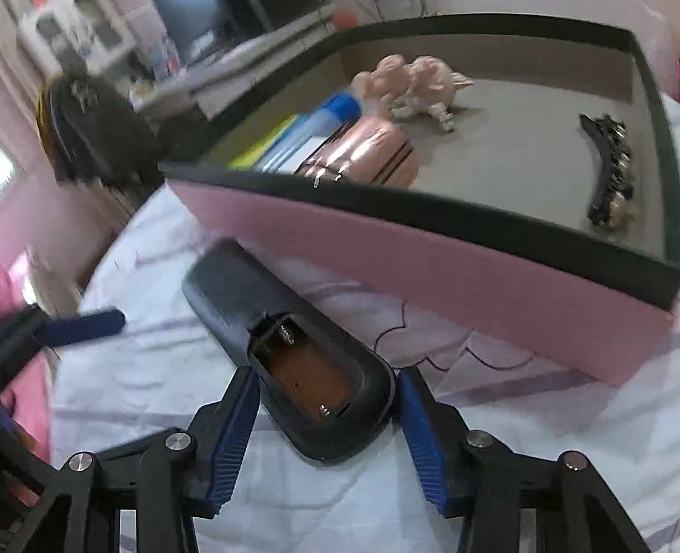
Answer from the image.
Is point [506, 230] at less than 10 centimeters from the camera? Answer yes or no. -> Yes.
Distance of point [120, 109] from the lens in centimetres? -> 96.9
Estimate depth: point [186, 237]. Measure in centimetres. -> 24.2
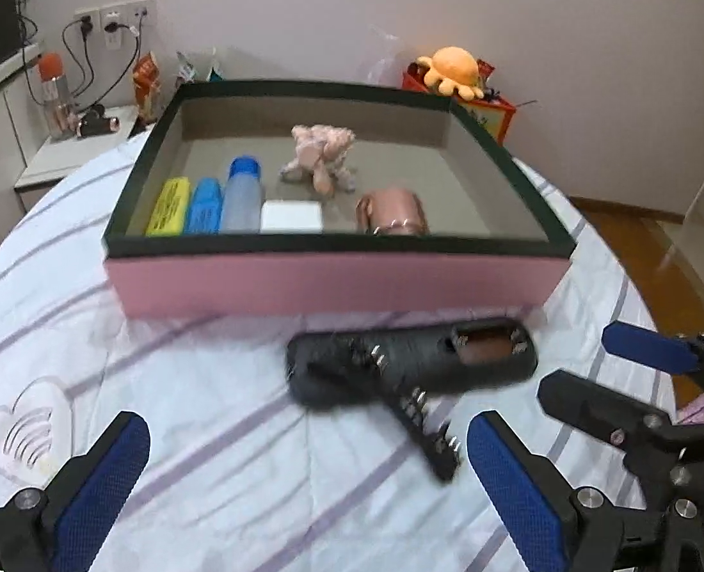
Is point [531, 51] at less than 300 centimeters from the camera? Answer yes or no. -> Yes.
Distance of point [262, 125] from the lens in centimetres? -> 35.8
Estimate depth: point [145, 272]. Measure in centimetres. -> 18.4
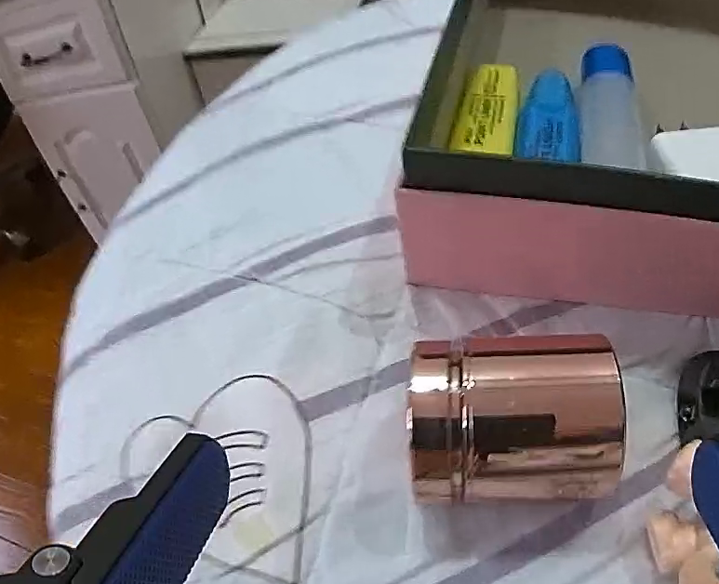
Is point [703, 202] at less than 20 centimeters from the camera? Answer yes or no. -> Yes.
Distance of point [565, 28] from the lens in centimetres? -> 29.2
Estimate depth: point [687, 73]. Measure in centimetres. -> 25.7
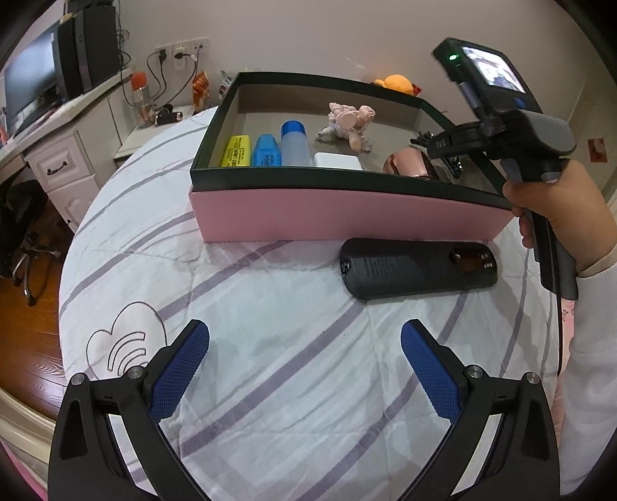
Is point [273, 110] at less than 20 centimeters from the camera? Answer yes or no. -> No.
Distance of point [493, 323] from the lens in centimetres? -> 14.1
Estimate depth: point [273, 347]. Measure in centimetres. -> 12.0
